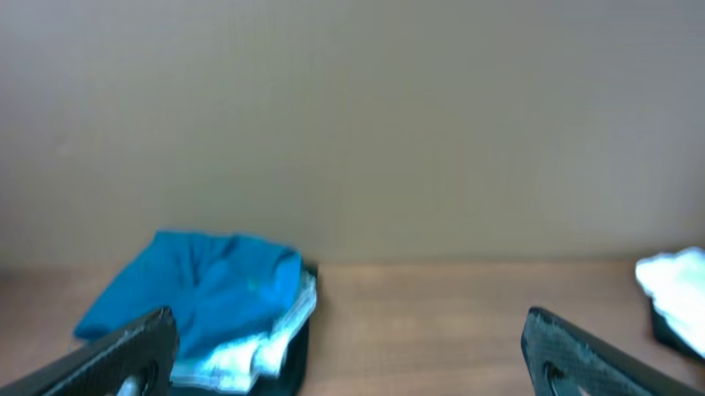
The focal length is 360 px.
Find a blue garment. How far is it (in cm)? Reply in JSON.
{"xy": [224, 278], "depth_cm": 50.6}
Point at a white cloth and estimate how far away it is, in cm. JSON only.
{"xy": [669, 273], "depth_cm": 70.1}
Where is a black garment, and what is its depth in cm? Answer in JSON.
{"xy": [666, 337], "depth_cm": 56.6}
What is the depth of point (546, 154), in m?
0.607
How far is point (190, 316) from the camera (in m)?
0.449
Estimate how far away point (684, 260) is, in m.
0.734
